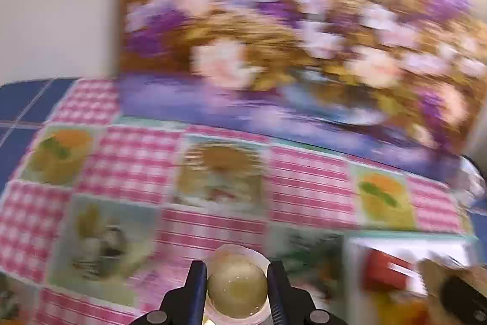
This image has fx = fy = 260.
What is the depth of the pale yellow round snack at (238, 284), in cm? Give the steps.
Real span ≈ 2.8 cm
Edge pixels: (218, 311), (255, 265)
Span in the image = √((255 − 218)² + (311 − 265)²) = 59 px
Depth = focal length × real span ÷ span in the image = 260 × 2.8 ÷ 59 = 12.3 cm
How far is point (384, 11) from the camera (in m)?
0.222
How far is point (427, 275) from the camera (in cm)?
12.3
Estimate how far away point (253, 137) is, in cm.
36.8
